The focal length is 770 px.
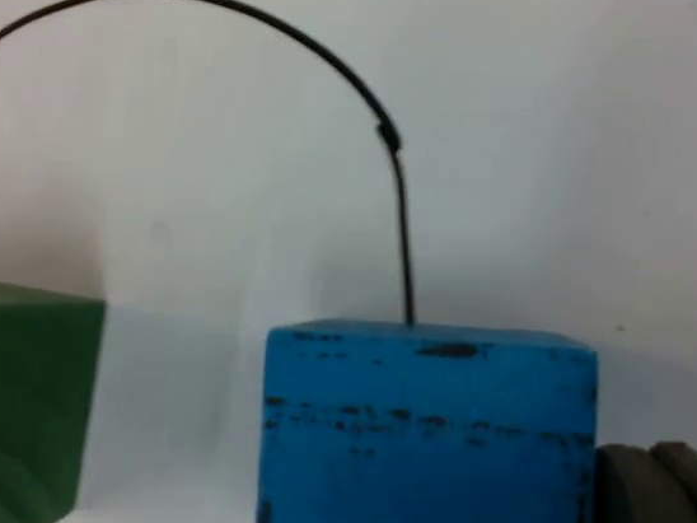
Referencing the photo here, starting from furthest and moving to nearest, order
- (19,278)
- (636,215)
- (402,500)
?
1. (19,278)
2. (636,215)
3. (402,500)

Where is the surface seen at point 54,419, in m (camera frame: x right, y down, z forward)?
(-0.060, 0.032, 0.159)

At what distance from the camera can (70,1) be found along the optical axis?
18.5 centimetres

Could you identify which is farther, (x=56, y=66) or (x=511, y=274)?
(x=56, y=66)

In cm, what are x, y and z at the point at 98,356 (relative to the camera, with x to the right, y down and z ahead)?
(-5.7, 2.2, 17.7)

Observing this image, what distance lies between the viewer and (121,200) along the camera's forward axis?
0.18 m

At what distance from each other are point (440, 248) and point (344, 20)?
5.5 cm

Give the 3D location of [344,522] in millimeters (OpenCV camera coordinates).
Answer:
(-1, 37, 110)

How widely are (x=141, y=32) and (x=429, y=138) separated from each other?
0.235 feet

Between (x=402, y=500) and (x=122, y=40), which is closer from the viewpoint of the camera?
(x=402, y=500)

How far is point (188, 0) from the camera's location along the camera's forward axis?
0.18 meters

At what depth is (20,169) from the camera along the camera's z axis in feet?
0.61

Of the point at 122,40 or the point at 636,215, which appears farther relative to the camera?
the point at 122,40

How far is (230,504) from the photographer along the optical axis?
17.1cm

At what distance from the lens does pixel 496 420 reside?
0.354ft

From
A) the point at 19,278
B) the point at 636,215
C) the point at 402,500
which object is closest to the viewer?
the point at 402,500

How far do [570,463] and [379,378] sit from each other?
0.094 ft

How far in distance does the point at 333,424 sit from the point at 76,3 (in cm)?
12.7

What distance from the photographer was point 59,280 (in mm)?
181

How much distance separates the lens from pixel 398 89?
172mm

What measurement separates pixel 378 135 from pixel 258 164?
2.8cm

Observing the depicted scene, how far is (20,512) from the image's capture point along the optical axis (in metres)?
0.15
